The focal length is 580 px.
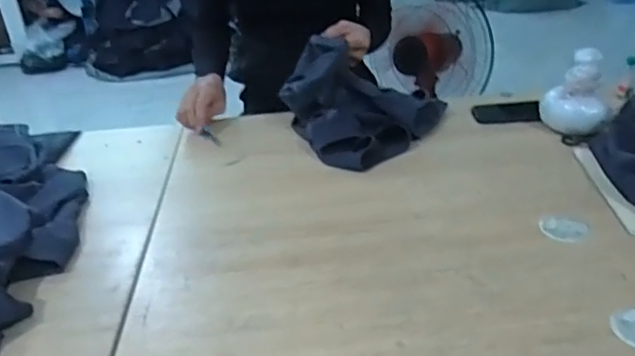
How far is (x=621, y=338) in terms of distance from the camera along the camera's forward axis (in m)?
0.629

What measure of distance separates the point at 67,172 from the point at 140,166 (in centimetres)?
12.4

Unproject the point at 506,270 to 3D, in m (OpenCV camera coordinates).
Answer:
(0.242, 0.119, 0.737)

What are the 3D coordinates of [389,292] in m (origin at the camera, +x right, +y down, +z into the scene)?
(0.090, 0.143, 0.719)

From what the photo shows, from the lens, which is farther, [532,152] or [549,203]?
[532,152]

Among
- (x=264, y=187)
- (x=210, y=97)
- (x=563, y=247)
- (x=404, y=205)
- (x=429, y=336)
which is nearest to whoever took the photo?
(x=429, y=336)

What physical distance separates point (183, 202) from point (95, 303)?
24.4 centimetres

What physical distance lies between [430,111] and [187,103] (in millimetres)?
475

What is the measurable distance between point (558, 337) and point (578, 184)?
343mm

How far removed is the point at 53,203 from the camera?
2.946 ft

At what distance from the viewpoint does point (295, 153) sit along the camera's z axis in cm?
105.2

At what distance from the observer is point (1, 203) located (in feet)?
2.743

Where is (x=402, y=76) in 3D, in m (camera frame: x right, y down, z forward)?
(0.262, -0.311, 1.765)

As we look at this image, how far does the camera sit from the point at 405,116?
104.1cm

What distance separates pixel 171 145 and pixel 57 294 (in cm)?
42.3

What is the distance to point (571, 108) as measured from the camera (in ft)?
3.334

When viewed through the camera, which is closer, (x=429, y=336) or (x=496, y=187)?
(x=429, y=336)

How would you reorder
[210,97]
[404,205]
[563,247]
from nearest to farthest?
[563,247] → [404,205] → [210,97]

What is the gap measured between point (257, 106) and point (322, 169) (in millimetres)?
551

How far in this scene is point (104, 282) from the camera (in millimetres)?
773

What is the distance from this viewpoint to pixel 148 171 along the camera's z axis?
40.47 inches

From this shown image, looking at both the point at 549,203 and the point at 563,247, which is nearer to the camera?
the point at 563,247

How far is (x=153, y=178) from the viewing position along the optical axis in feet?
3.304
